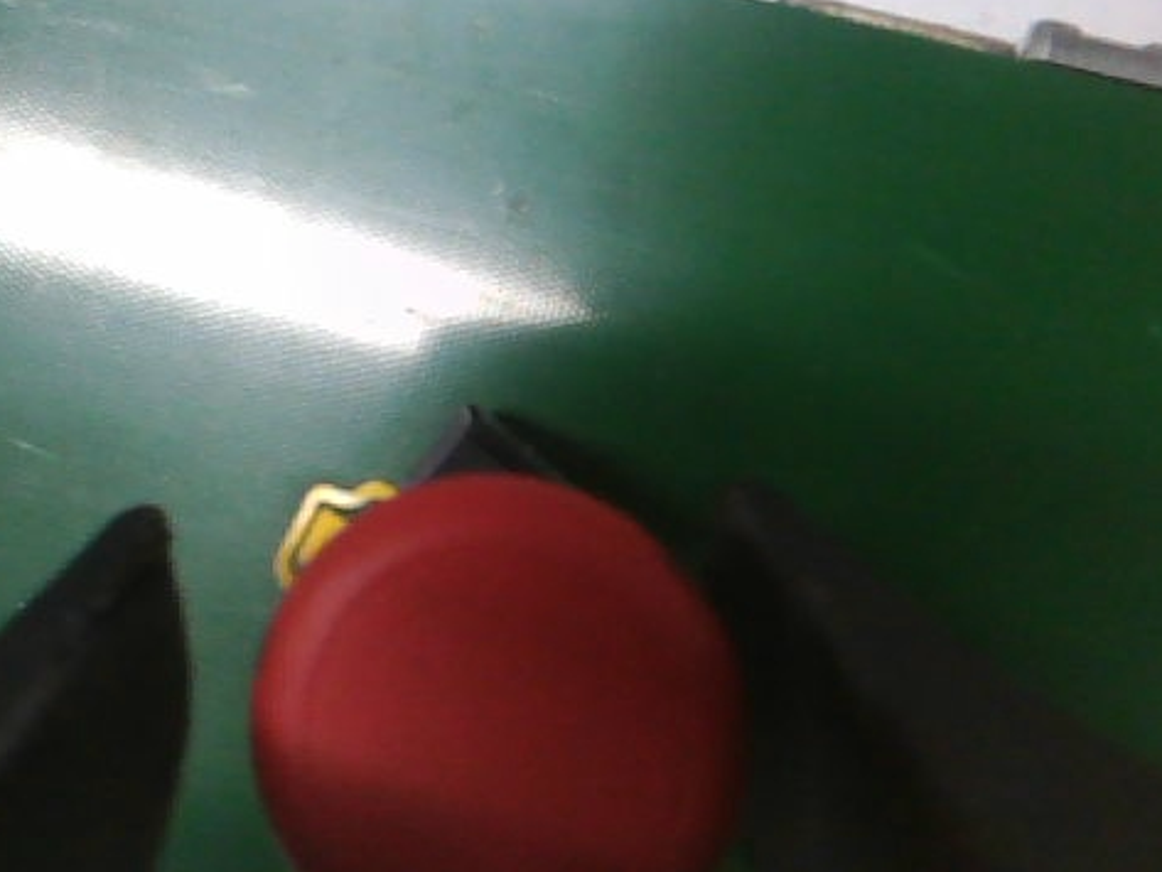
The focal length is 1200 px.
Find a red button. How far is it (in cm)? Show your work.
Pixel: (497, 691)
Edge pixels: (259, 675), (738, 675)
Size in the image = 738 - 259 = 479 px
True size ≈ 3.7 cm
Depth = focal length * true size / size in the image = 1200 * 3.7 / 479 = 9.3 cm
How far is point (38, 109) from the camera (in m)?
0.172
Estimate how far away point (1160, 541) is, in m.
0.149
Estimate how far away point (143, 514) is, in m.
0.115
